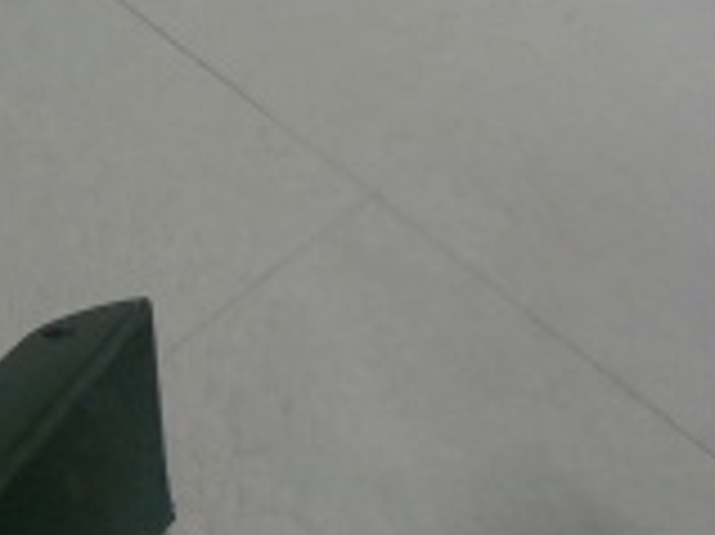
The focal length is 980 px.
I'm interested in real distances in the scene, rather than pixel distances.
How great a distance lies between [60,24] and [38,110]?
0.079ft

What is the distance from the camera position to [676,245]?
0.16 metres

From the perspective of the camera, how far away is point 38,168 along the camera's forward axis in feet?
0.59

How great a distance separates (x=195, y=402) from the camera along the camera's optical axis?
151 mm

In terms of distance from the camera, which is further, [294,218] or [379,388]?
[294,218]

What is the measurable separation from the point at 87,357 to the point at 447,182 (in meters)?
0.10

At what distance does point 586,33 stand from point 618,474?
0.313ft

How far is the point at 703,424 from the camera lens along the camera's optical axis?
143 mm

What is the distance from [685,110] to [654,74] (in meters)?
0.01

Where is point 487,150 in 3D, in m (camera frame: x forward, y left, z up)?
(0.178, -0.024, 0.021)

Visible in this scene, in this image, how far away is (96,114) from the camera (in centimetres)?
18.9

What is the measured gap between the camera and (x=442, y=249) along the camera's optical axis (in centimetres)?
16.5

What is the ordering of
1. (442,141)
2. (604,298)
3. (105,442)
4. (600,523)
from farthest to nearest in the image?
(442,141)
(604,298)
(600,523)
(105,442)

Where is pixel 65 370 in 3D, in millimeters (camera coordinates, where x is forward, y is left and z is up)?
(84, 24, -9)

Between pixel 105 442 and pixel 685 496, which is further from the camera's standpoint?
pixel 685 496

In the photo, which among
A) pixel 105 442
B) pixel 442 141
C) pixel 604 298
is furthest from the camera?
pixel 442 141

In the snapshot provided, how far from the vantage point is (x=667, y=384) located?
148mm

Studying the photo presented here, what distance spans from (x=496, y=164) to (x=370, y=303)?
37 mm

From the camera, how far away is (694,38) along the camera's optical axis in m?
0.19

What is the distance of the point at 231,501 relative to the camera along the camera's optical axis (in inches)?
5.56

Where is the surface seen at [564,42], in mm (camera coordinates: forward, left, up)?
(194, -42, 45)

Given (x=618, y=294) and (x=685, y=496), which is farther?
(x=618, y=294)

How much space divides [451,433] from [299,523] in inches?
1.02
